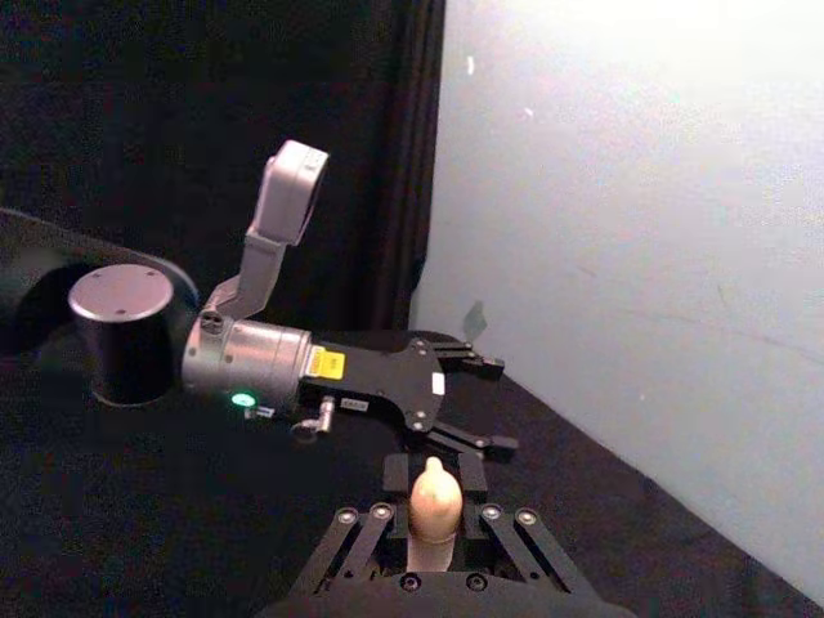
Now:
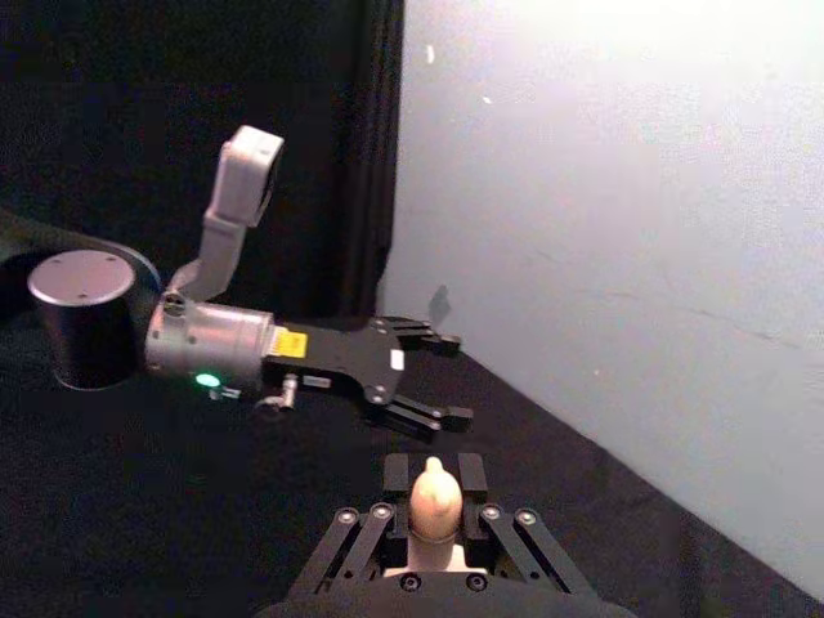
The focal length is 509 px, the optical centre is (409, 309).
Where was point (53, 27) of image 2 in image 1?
[103, 41]
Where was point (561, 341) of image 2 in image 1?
[605, 362]
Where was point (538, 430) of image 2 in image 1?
[579, 455]
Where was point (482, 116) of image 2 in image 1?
[523, 127]
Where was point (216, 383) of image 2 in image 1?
[252, 402]
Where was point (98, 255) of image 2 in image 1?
[138, 269]
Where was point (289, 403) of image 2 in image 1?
[325, 427]
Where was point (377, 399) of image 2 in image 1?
[418, 426]
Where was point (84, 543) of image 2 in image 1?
[116, 562]
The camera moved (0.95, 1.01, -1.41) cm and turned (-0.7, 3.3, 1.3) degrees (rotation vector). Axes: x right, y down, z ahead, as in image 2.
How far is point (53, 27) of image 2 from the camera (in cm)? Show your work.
Same point in image 1: (103, 41)
Lens distortion: small
Corrected for the turn = (103, 41) rotated by (0.7, -3.3, -1.3) degrees = (53, 30)
Disparity in y = 30 − 27 = 3 px, too small to triangulate
Estimated depth ≈ 70.9 cm
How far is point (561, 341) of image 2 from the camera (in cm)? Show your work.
Same point in image 1: (605, 362)
Lens distortion: small
Corrected for the turn = (605, 362) rotated by (0.7, -3.3, -1.3) degrees = (573, 351)
Disparity in x = 573 − 561 = 12 px
Pixels from centre = 573 − 409 = 164 px
Depth = (focal length × move right − pixels from centre × move ahead) ÷ disparity = (509 × 0.95 − 164 × (-1.41)) ÷ 12 = (483.55 − (-231.24)) ÷ 12 = 714.79 ÷ 12 = 59.6 cm
